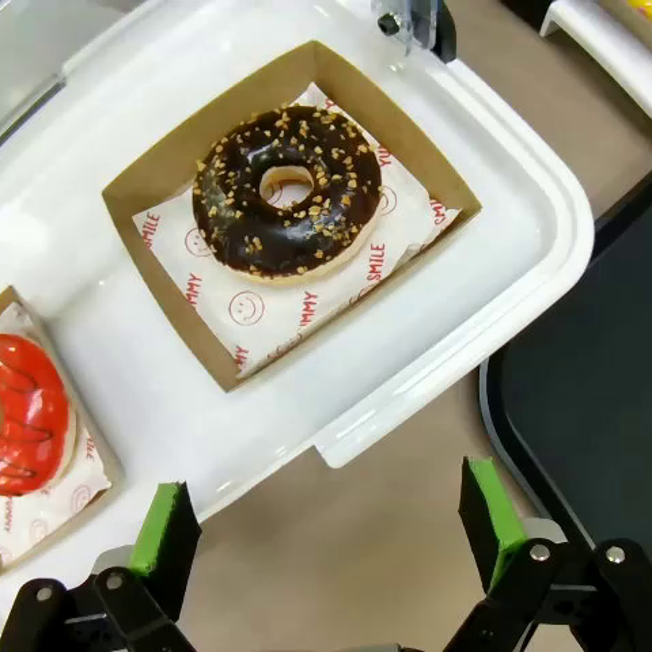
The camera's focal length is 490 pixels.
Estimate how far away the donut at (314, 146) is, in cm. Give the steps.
Physical size ≈ 8.8 cm
Opposite edges: (207, 244), (370, 146)
Apparent size = sqrt((370 - 207)^2 + (244 - 146)^2) = 190 px
Distance from the camera = focal length * physical size / apparent size = 490 * 8.8 / 190 = 22.7 cm
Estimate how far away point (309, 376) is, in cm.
23.9
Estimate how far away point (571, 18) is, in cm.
21.5
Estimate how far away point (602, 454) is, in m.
0.217
